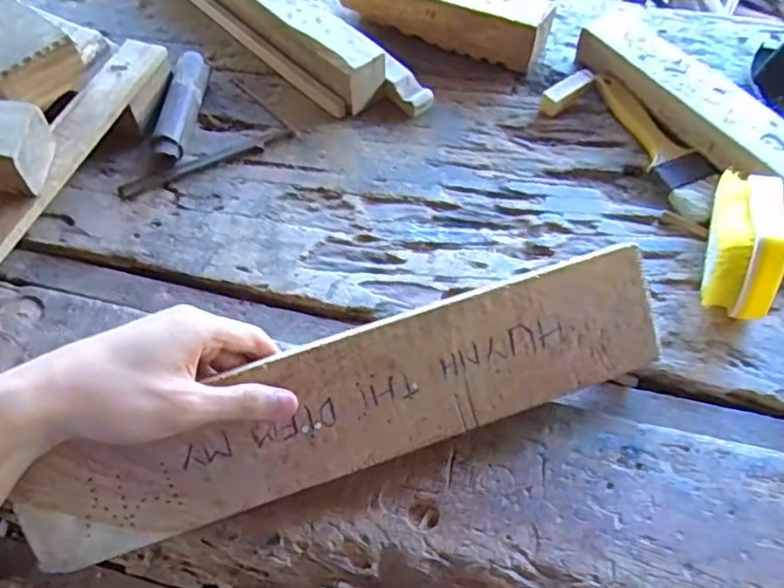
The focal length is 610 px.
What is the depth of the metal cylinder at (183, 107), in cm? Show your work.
Edges: (199, 53), (162, 162)
Real size: about 10.4 cm
Size in the image = sqrt((199 - 162)^2 + (162 - 53)^2) = 115 px
Depth = focal length * real size / size in the image = 610 * 10.4 / 115 = 55.2 cm
